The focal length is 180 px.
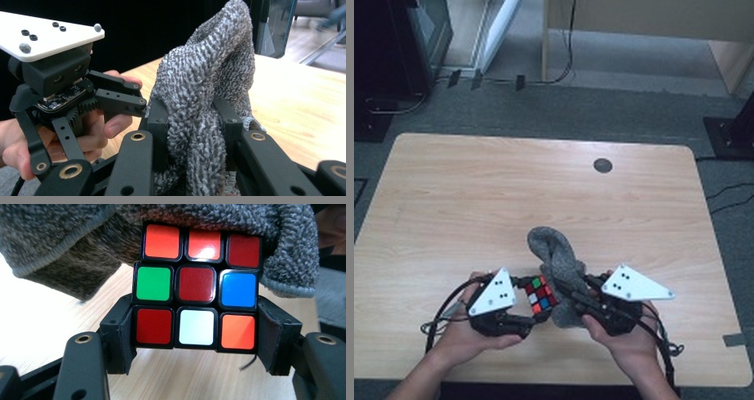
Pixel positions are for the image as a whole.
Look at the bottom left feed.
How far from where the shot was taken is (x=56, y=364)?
0.224 ft

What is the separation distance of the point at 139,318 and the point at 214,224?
64 millimetres

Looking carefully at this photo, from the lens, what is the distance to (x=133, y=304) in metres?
0.088

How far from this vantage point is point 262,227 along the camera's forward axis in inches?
3.88

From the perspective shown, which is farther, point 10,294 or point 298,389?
point 10,294

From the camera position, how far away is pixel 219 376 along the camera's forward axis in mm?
177

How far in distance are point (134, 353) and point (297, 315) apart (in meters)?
0.237

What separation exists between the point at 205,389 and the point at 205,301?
0.385 feet

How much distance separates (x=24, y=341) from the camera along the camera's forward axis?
20.7 cm

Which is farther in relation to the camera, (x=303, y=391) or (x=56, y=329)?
(x=56, y=329)

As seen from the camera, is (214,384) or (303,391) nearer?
(303,391)

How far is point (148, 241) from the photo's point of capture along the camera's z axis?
83 millimetres

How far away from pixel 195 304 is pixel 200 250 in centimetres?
2.7

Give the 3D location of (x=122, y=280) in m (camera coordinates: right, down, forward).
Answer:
(-0.084, -0.036, 0.297)

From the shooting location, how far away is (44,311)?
0.800 feet

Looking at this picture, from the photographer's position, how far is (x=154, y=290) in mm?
86

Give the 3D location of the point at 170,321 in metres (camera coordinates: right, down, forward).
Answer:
(-0.001, 0.009, 0.085)
